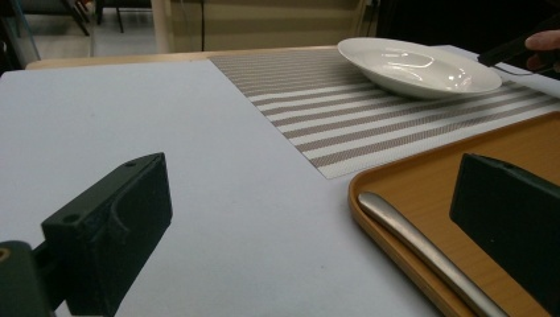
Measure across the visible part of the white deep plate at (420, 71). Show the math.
Actual size ≈ 18.6 cm
Opposite edges: (345, 57), (499, 85)
Size in the image = √((499 - 345)² + (85 - 57)²) = 157 px
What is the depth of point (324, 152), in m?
0.25
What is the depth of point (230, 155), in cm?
23.2
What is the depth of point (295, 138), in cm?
26.3
